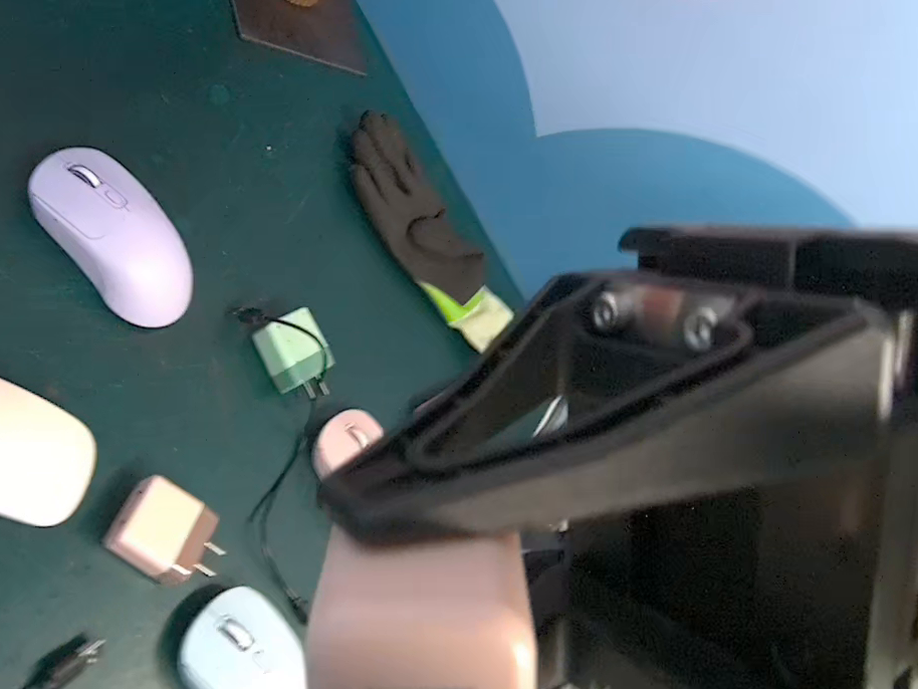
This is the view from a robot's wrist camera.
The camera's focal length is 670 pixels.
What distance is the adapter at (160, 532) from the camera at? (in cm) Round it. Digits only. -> 36
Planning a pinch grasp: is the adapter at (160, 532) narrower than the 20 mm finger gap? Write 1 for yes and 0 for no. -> 0
